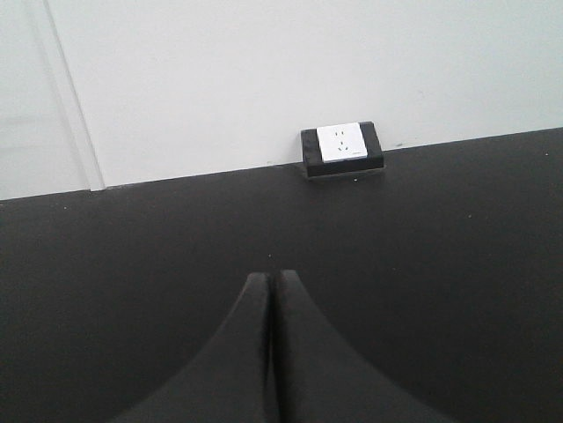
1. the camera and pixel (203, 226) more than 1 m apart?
no
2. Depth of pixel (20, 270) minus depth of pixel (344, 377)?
0.572 m, approximately.
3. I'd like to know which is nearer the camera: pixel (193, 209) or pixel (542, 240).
Pixel (542, 240) is nearer.
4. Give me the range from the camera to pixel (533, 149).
Roughly 0.803 m from the viewpoint.
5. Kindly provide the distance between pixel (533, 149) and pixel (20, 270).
Estimated: 0.881 m.
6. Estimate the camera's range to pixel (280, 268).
0.562 m from the camera.
